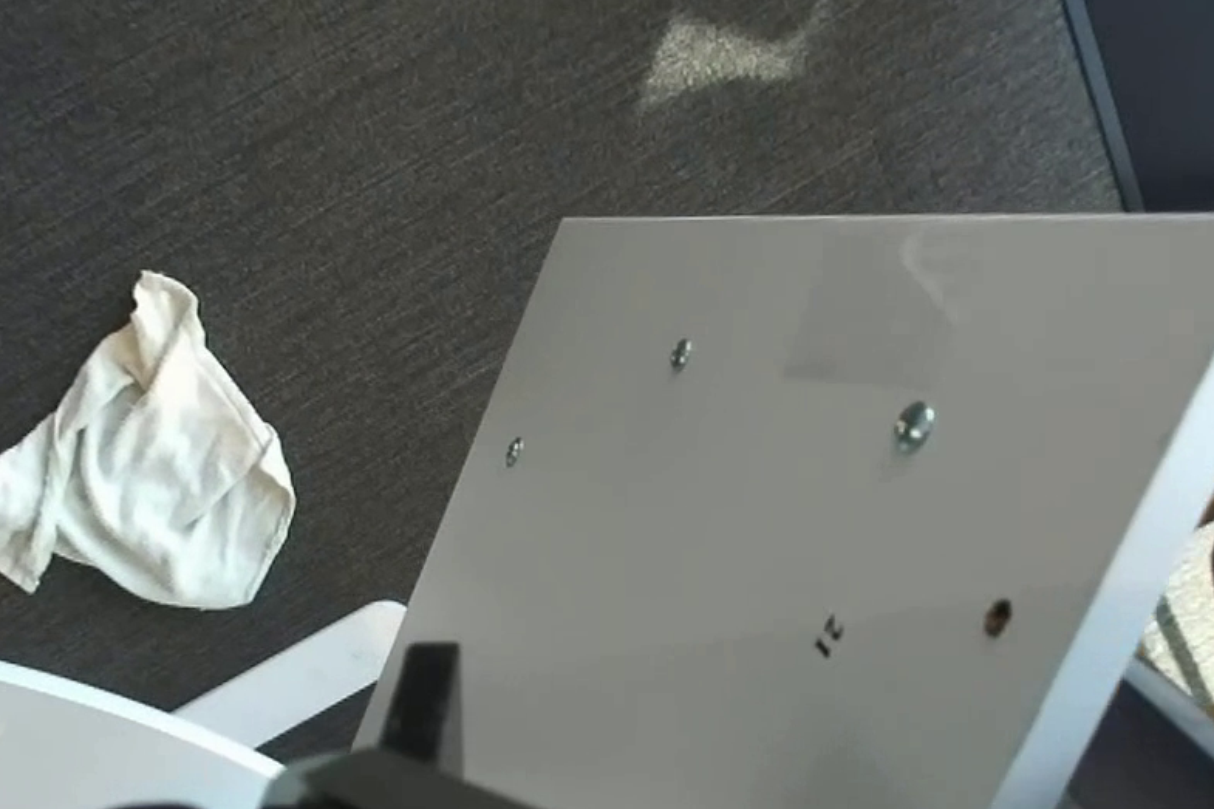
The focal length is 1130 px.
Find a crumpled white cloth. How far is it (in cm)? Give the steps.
Pixel: (141, 457)
Opposite edges: (59, 402), (257, 589)
Apparent size = sqrt((257 - 59)^2 + (589 - 402)^2) = 272 px
Real size: about 27.2 cm
Depth = focal length * real size / apparent size = 1130 * 27.2 / 272 = 113.0 cm
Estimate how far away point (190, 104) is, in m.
1.097
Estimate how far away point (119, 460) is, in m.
1.136
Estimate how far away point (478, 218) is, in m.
1.200
